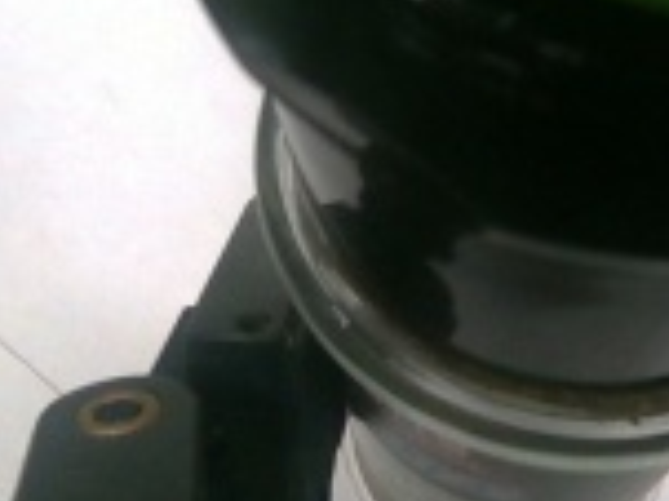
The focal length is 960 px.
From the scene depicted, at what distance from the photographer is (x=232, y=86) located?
211 mm

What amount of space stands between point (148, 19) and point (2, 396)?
3.56 inches

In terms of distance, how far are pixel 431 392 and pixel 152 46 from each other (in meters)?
0.17

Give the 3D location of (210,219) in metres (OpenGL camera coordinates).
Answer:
(-0.024, 0.006, -0.196)

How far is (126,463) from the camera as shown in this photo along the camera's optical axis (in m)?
0.07

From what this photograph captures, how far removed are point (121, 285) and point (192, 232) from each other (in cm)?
1.7

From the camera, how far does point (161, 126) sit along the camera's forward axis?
208 mm

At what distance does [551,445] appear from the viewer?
2.64 inches

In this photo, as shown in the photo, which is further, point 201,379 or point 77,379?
point 77,379

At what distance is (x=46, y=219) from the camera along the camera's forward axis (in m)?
0.20

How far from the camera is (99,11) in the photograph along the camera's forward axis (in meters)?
0.23

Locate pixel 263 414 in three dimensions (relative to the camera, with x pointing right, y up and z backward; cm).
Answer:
(-0.5, -1.3, -7.6)

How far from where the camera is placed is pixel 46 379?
0.604 ft

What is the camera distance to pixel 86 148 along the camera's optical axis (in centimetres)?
20.8

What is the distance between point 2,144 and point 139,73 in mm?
32

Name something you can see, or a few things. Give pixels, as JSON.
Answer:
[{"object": "bottle", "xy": [653, 42]}]
